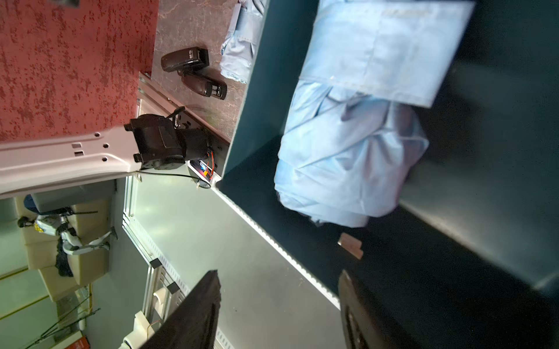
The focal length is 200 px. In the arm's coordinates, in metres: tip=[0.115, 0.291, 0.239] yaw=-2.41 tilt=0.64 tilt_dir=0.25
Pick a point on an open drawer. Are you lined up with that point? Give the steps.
Open drawer: at (263, 99)
Going straight down, the gripper lands at: (298, 258)
Gap right in the image ≈ -0.035 m
Gap up in the image ≈ 0.087 m
Image right, in the arm's axes = (cos(yaw), sin(yaw)) = (cos(-2.41), sin(-2.41)) = (-0.744, -0.668)
Image up, in the arm's axes = (-sin(yaw), cos(yaw)) = (0.668, -0.744)
Move = gap right · image right + gap up · image up = -0.035 · (-0.744, -0.668) + 0.087 · (0.668, -0.744) = (0.084, -0.041) m
Goal = tip + move = (0.115, 0.291) + (0.084, -0.041) = (0.199, 0.250) m
Length of the move = √(0.084² + (-0.041)²) = 0.093 m
Lined up (within 0.02 m)? 0.093 ≥ 0.02, so no
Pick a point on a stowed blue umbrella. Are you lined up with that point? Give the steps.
Stowed blue umbrella: at (347, 145)
Going straight down, the gripper lands at: (298, 258)
Gap right in the image ≈ 0.023 m
Gap up in the image ≈ 0.061 m
Image right, in the arm's axes = (cos(yaw), sin(yaw)) = (cos(-2.41), sin(-2.41)) = (-0.744, -0.668)
Image up, in the arm's axes = (-sin(yaw), cos(yaw)) = (0.668, -0.744)
Move = gap right · image right + gap up · image up = 0.023 · (-0.744, -0.668) + 0.061 · (0.668, -0.744) = (0.024, -0.061) m
Goal = tip + move = (0.115, 0.291) + (0.024, -0.061) = (0.139, 0.230) m
Length of the move = √(0.024² + (-0.061)²) = 0.066 m
Lined up (within 0.02 m)? 0.066 ≥ 0.02, so no
